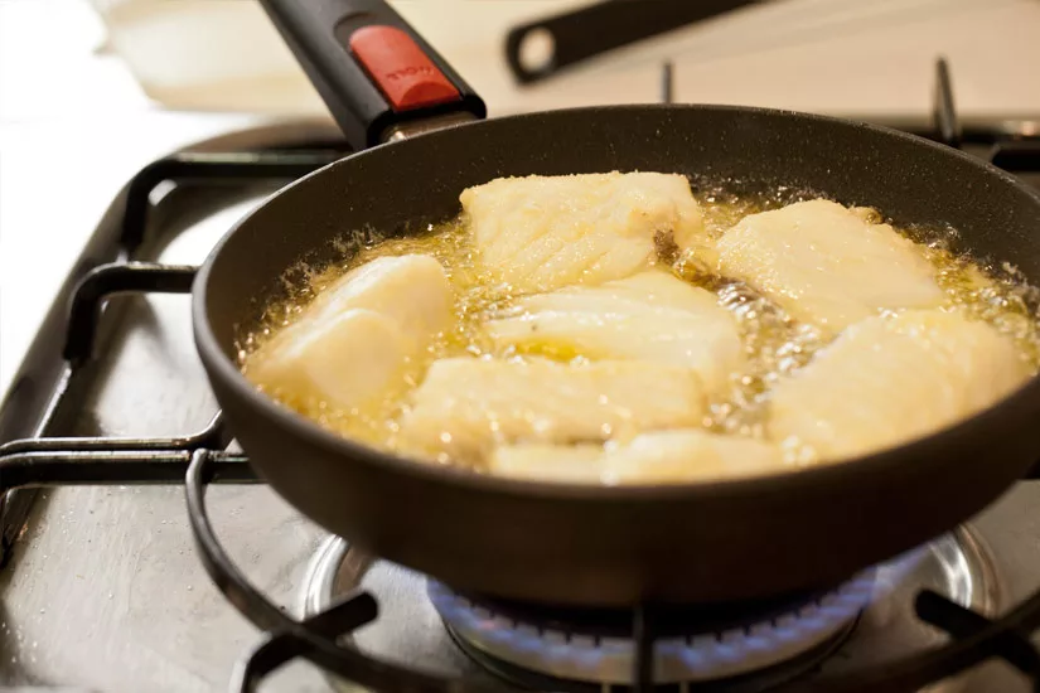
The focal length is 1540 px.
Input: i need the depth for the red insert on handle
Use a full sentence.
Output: In this image, the depth of the red insert on handle is roughly 54.5 cm.
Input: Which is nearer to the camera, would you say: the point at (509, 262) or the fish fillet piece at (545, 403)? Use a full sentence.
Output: Looking at the point at (509, 262) and the fish fillet piece at (545, 403), the camera sits closer to the fish fillet piece at (545, 403).
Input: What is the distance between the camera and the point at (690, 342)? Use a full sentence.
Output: In this image, the depth of the point at (690, 342) is roughly 42.8 cm.
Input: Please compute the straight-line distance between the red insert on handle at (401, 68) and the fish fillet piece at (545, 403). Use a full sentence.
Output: In the real scene, the red insert on handle at (401, 68) and the fish fillet piece at (545, 403) are separated by 18.7 cm, point to point.
